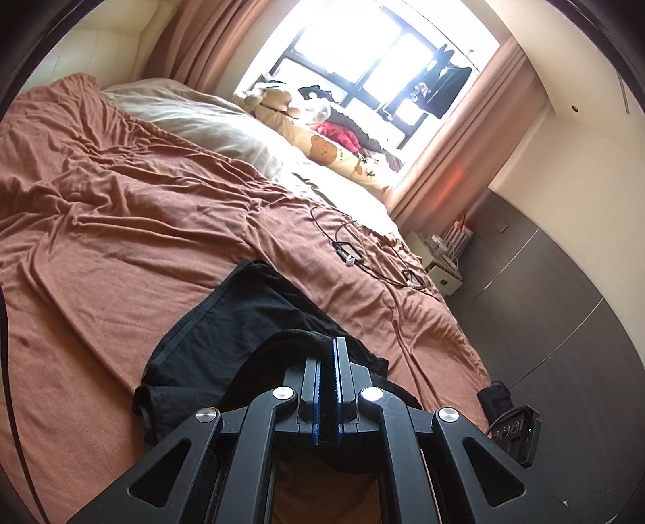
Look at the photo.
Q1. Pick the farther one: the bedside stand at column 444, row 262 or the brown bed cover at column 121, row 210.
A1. bedside stand

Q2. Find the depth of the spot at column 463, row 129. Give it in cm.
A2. 120.0

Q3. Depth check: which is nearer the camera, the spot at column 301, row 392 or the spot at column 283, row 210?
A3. spot at column 301, row 392

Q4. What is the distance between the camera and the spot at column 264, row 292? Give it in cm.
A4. 41.5

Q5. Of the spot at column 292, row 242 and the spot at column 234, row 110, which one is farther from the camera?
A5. spot at column 234, row 110

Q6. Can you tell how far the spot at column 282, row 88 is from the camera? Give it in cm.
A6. 111.0

